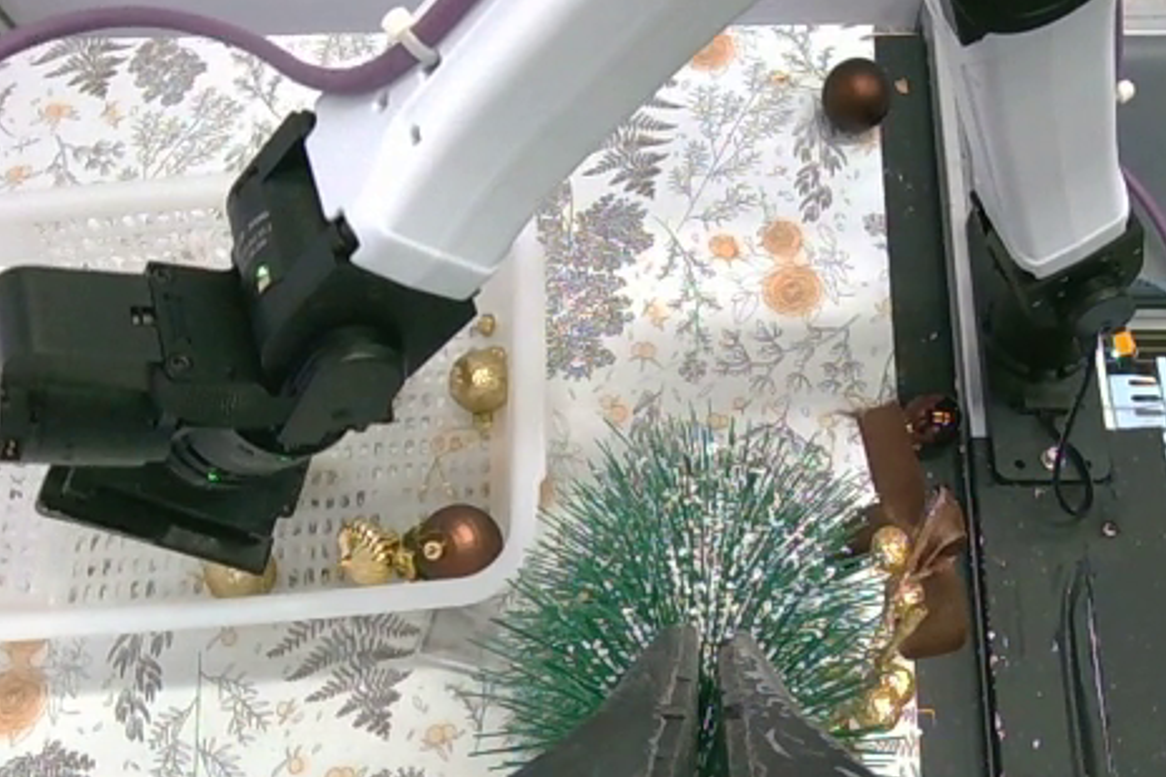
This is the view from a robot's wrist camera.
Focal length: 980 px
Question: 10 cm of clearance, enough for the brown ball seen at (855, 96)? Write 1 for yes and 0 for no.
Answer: 1

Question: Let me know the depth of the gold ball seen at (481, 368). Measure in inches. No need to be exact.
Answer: 23 in.

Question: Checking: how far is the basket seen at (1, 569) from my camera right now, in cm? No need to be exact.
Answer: 57 cm.

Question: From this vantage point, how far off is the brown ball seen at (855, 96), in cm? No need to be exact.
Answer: 66 cm.

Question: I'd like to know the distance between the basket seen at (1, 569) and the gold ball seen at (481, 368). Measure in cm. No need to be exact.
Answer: 30 cm.

